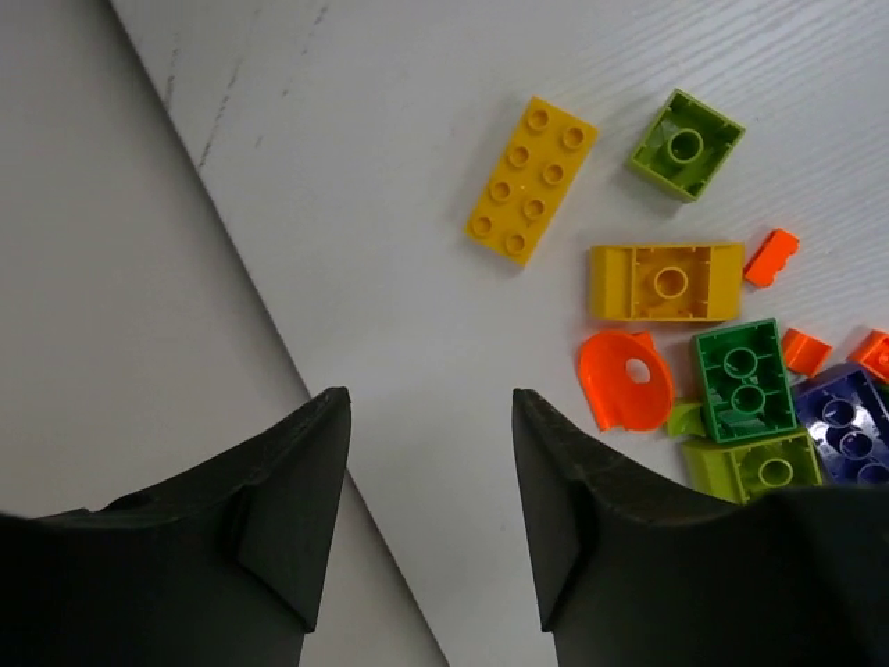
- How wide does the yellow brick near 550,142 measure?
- Best guess: 0.031 meters.
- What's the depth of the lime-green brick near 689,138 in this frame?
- It's roughly 0.218 meters from the lens.
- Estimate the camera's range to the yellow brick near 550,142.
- That's 0.226 meters.
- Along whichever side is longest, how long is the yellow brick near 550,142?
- Estimated 0.063 meters.
